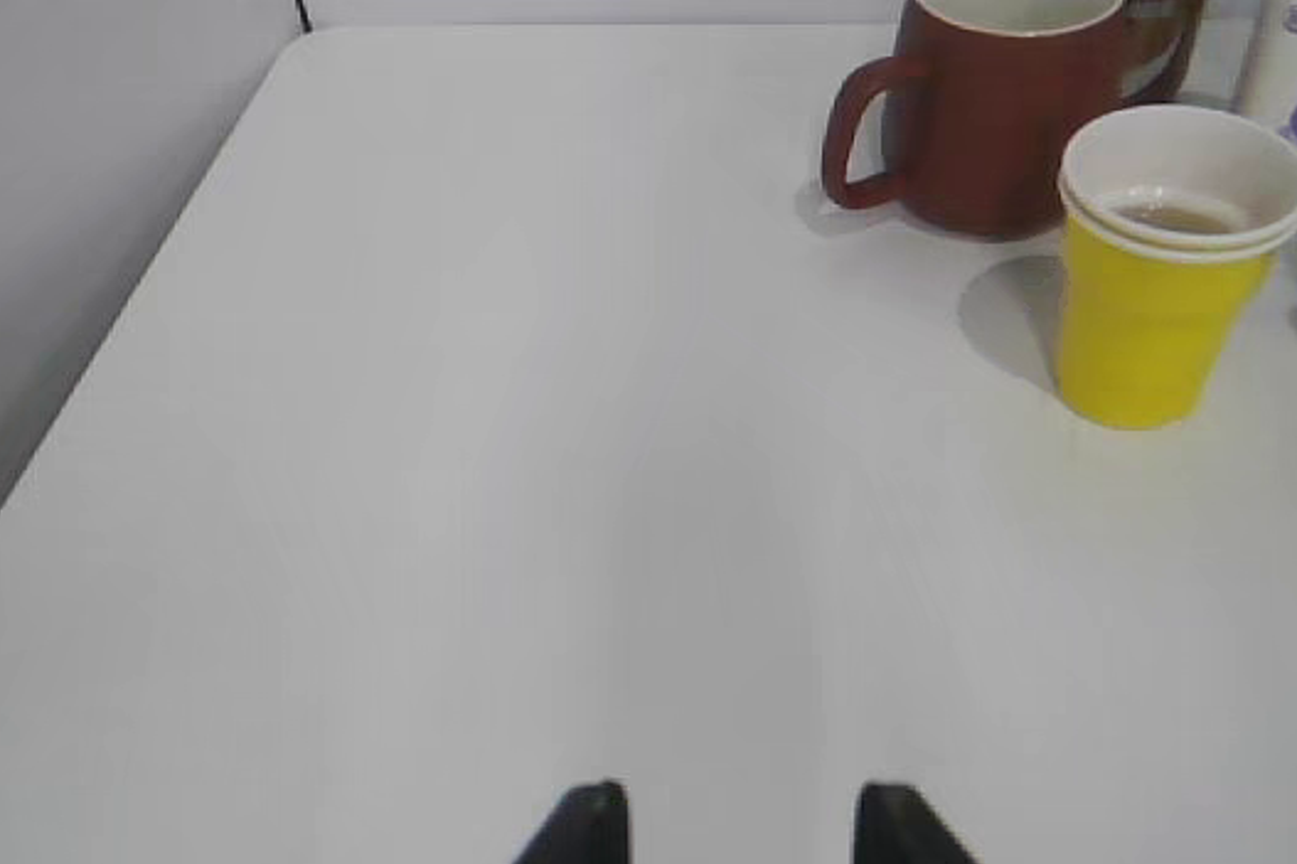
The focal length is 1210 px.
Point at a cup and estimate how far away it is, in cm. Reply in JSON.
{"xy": [1155, 294], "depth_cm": 35.7}
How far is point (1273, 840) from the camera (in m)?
0.303
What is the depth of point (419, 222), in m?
0.505
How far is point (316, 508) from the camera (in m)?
0.396
